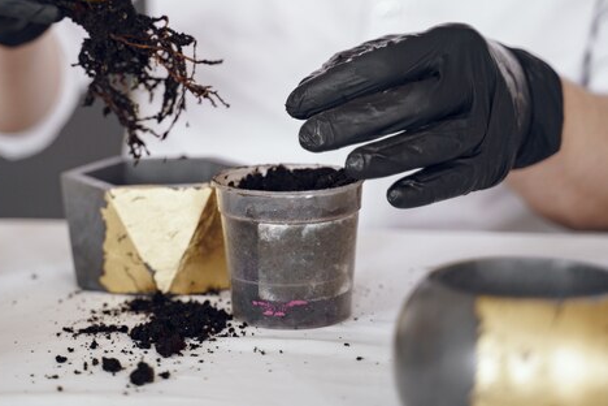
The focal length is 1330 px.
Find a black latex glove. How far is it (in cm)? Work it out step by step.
Pixel: (431, 111)
Edges: (286, 108), (561, 113)
Apparent size = sqrt((561 - 286)^2 + (113 - 108)^2) = 275 px
Real size ≈ 16.1 cm
Distance from the camera = focal length * real size / apparent size = 1330 * 16.1 / 275 = 77.9 cm
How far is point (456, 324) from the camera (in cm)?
60.8
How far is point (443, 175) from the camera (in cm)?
77.5
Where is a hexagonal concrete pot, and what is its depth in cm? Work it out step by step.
Pixel: (146, 225)
Edges: (64, 204), (222, 243)
Apparent size = sqrt((222 - 64)^2 + (243 - 204)^2) = 163 px
Real size ≈ 10.5 cm
Distance from the camera = focal length * real size / apparent size = 1330 * 10.5 / 163 = 85.7 cm
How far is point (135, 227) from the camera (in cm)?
84.9
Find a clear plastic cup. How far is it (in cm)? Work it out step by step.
Pixel: (289, 250)
Edges: (253, 167), (320, 325)
Apparent size = sqrt((320 - 253)^2 + (325 - 167)^2) = 172 px
Real size ≈ 10.1 cm
Distance from the camera = focal length * real size / apparent size = 1330 * 10.1 / 172 = 78.1 cm
